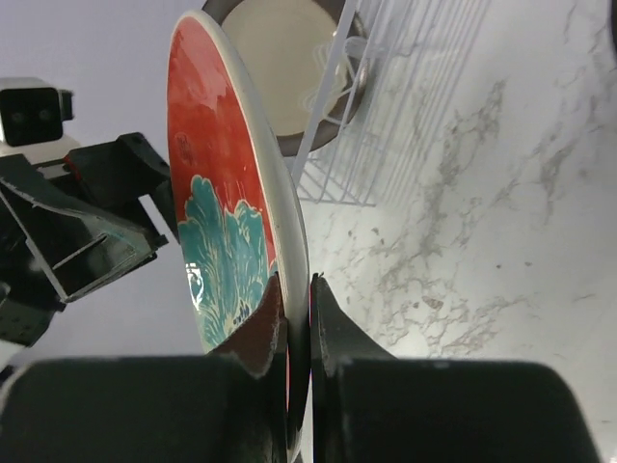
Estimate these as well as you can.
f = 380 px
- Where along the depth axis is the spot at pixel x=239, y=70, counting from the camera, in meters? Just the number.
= 0.13
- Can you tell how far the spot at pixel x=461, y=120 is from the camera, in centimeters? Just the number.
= 33
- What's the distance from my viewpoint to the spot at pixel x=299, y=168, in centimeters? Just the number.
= 37
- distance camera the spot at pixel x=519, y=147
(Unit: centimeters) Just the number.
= 27
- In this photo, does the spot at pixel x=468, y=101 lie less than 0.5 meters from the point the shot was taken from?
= yes
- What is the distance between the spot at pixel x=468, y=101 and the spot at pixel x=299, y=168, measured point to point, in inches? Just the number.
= 6
